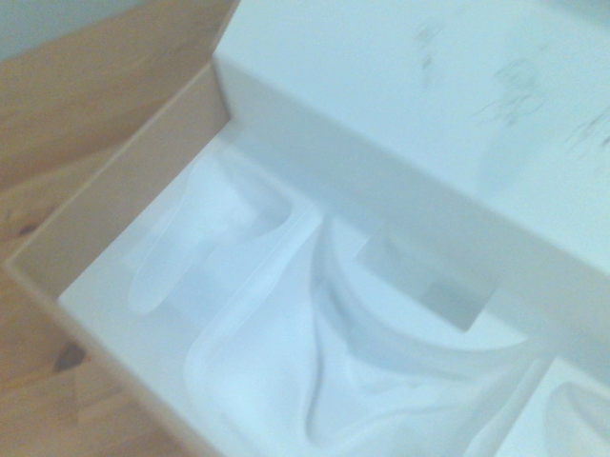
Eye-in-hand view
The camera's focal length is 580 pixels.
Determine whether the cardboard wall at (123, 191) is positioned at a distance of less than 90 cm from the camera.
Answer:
Yes.
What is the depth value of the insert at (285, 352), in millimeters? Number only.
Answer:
431
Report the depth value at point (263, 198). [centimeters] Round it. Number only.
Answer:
49
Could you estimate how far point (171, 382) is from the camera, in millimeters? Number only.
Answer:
438
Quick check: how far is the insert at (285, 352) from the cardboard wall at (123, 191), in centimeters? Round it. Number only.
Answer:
19
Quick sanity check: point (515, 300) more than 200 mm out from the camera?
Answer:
Yes.
